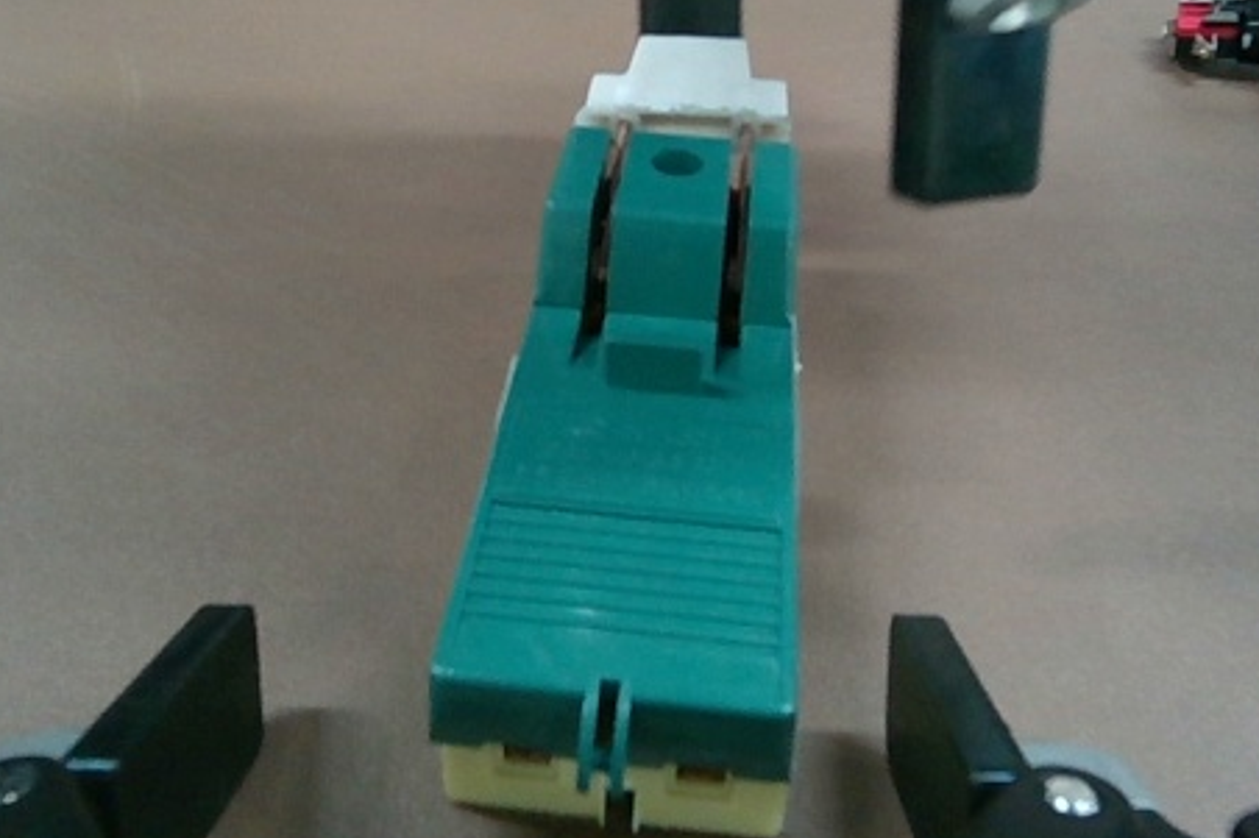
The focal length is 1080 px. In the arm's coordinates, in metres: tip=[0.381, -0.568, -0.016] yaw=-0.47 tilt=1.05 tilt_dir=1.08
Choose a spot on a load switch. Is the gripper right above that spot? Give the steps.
Load switch: at (639, 508)
Going straight down, the gripper lands at: (573, 676)
Gap right in the image ~ 0.009 m
Gap up in the image ~ -0.001 m
Image right, in the arm's axes = (cos(yaw), sin(yaw)) = (cos(-0.47), sin(-0.47)) = (0.892, -0.453)
Image up, in the arm's axes = (-sin(yaw), cos(yaw)) = (0.453, 0.892)
Move = gap right * image right + gap up * image up = 0.009 * (0.892, -0.453) + (-0.001) * (0.453, 0.892) = (0.008, -0.005) m
New position = tip + move = (0.381, -0.568) + (0.008, -0.005) = (0.389, -0.573) m
Length of the move = sqrt(0.008**2 + (-0.005)**2) = 0.009 m
Lined up (within 0.02 m)? 0.009 < 0.02, so yes
